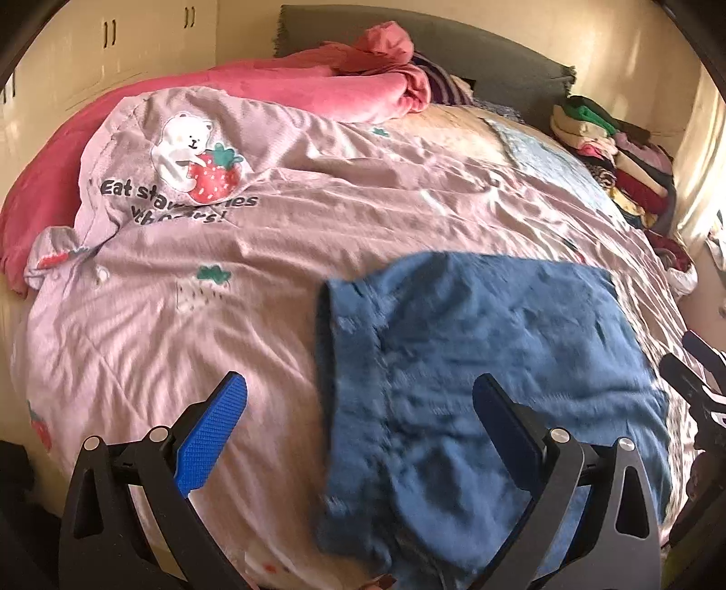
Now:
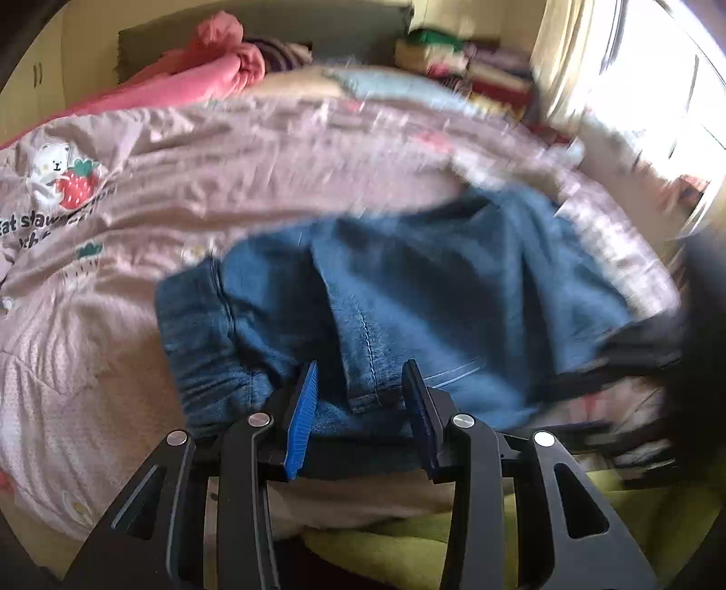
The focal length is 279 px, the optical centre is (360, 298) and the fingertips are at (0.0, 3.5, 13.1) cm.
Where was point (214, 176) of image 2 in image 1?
[376, 250]
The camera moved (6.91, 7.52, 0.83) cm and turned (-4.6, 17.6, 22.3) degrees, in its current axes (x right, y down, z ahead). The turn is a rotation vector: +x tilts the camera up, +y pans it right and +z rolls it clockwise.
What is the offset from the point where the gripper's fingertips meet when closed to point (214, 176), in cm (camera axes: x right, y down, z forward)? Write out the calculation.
Match in image 1: (376, 250)
Lens distortion: too large to triangulate
Depth ≈ 25.4 cm
Right of the camera ≈ -15.9 cm
Down from the camera ≈ -13.3 cm
Offset = (right, down, depth) − fingertips = (-15.9, -13.3, 25.4) − (0.0, 3.5, 13.1) = (-15.9, -16.8, 12.3) cm
If I closed now, would that point be between the fingertips? no
